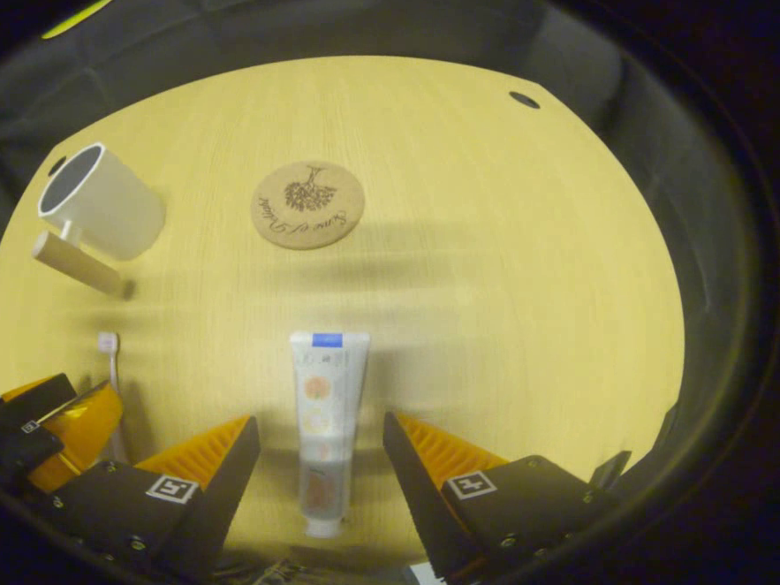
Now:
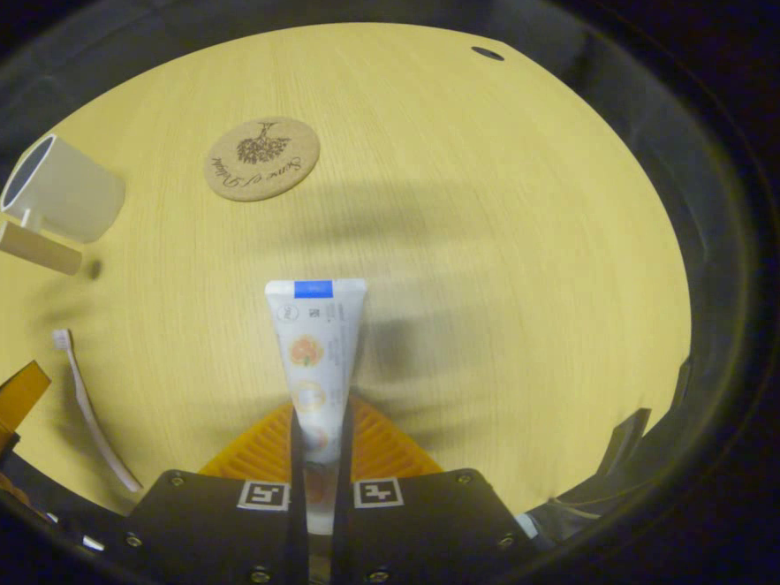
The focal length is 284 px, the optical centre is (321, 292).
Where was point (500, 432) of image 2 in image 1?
hidden
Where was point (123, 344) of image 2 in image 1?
[154, 365]
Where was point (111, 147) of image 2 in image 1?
[151, 162]
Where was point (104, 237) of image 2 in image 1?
[142, 257]
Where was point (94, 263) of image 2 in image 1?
[130, 284]
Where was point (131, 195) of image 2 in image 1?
[172, 220]
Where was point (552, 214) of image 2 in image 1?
[566, 276]
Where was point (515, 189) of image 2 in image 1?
[536, 252]
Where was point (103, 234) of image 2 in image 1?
[141, 254]
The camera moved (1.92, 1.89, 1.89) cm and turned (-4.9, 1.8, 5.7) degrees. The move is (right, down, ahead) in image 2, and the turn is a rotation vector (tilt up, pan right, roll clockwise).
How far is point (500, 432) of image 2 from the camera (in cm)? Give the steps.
Match in image 1: hidden, so can't triangulate
Estimated depth ≈ 14.2 cm
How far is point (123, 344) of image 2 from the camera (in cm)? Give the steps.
Match in image 1: (154, 365)
Lens distortion: too large to triangulate
Estimated depth ≈ 18.1 cm
